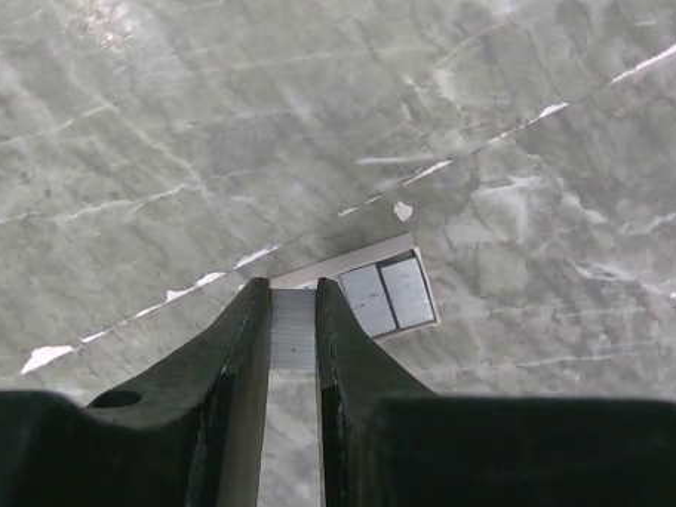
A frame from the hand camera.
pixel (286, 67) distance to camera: 17.5 centimeters.
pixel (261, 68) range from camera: 17.4 centimeters.
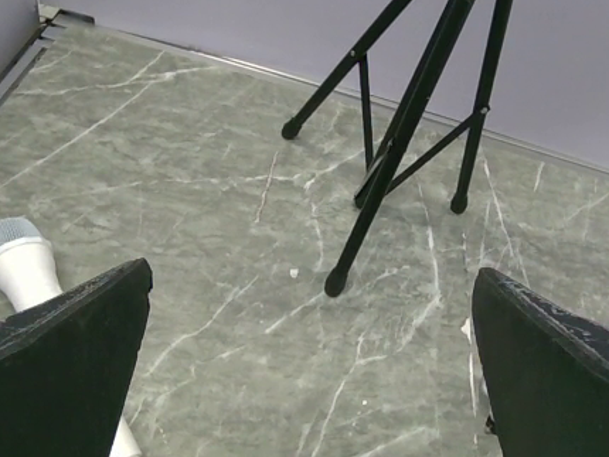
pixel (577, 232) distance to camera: 65.8 centimeters.
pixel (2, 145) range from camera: 54.1 centimeters.
